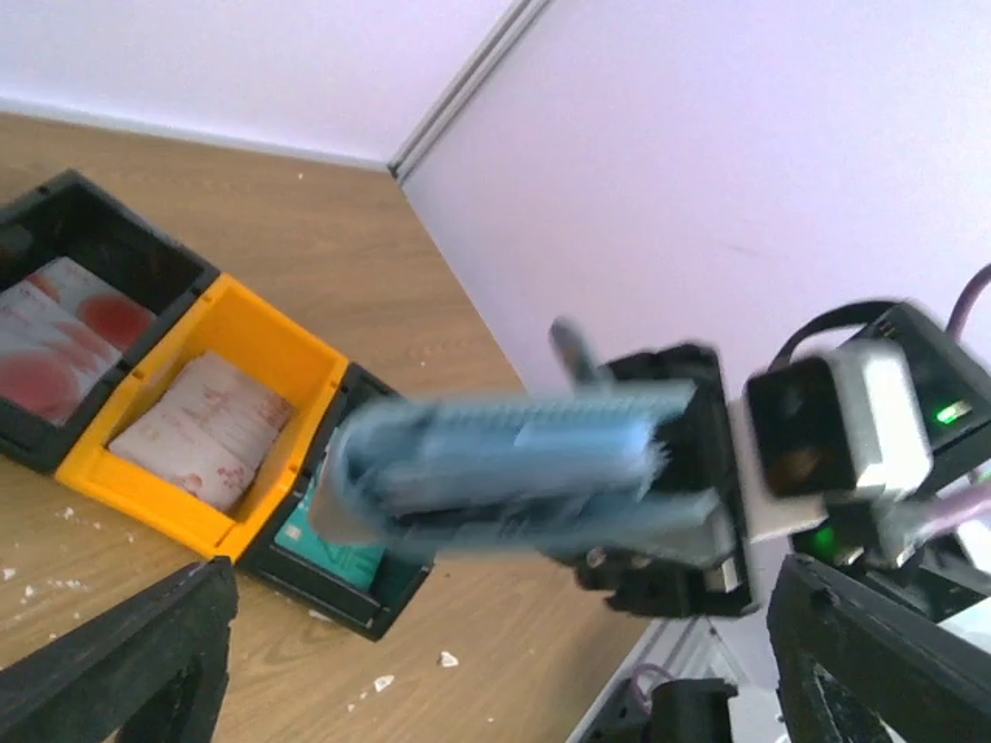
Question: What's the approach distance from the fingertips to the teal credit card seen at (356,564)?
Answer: The along-axis distance from the fingertips to the teal credit card seen at (356,564) works out to 29.7 cm.

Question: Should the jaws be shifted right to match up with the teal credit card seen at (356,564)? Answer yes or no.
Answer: no

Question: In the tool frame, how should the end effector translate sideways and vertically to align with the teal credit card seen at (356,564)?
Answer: Aligning the claw with the teal credit card seen at (356,564) in gripper coordinates takes 10.9 cm left and 26.7 cm down.

